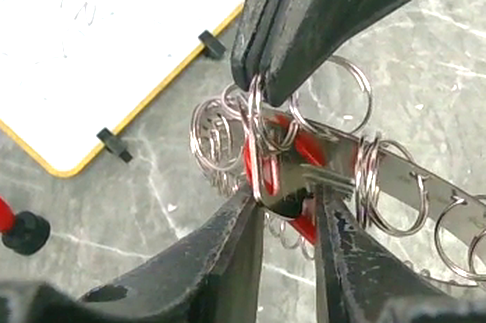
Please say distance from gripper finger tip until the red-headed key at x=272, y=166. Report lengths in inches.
0.8
